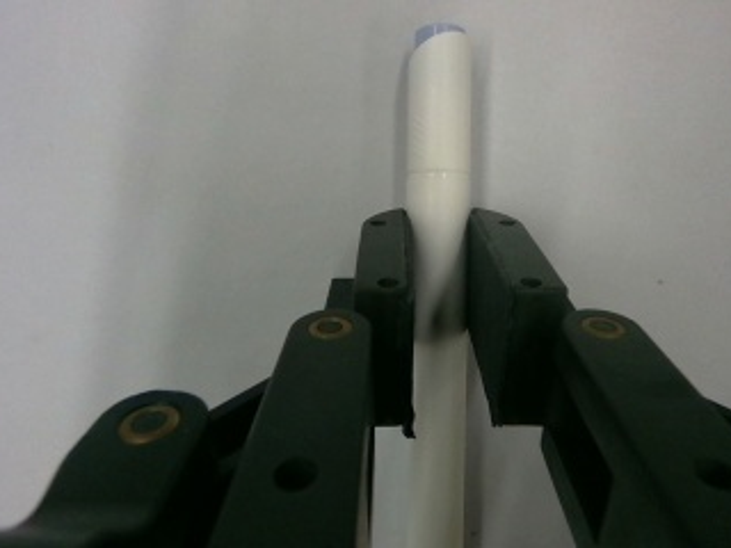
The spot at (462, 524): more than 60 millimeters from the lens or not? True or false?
true
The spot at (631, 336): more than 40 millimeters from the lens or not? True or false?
true
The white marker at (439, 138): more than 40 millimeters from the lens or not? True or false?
true
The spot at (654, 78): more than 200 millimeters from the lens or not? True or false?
false
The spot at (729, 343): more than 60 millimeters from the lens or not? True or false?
true
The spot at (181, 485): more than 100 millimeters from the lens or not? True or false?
false
